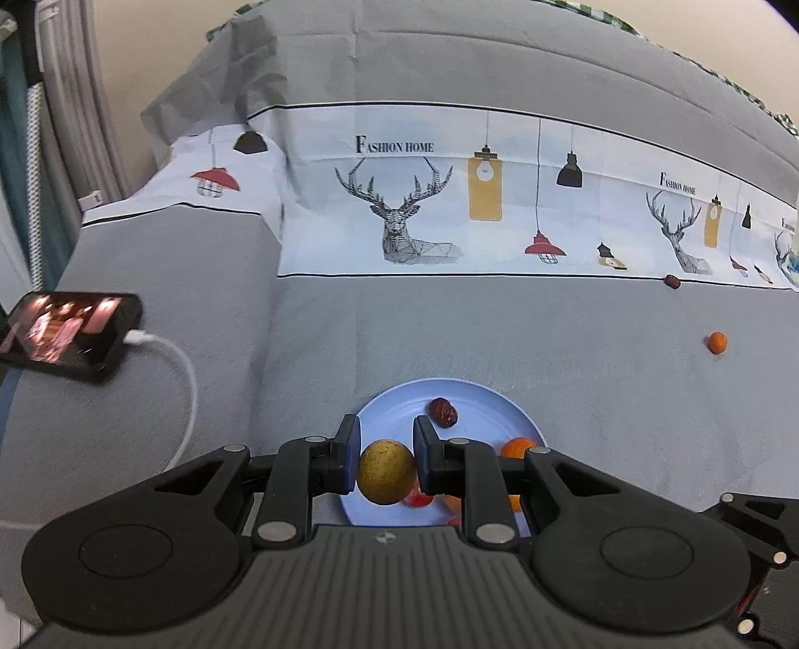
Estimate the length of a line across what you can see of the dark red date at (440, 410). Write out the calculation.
Physical size ≈ 3.3 cm
Endpoints: (430, 401), (454, 424)
Size in pixels = √((454 − 430)² + (424 − 401)²) = 33 px
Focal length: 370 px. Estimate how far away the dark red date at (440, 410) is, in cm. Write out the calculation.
Depth = focal length × physical size / size in pixels = 370 × 3.3 / 33 = 37.0 cm
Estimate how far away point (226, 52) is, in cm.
45.7
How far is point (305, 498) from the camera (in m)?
0.073
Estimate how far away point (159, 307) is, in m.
0.259
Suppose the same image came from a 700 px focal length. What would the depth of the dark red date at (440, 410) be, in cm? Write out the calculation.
Depth = focal length × physical size / size in pixels = 700 × 3.3 / 33 = 70.0 cm
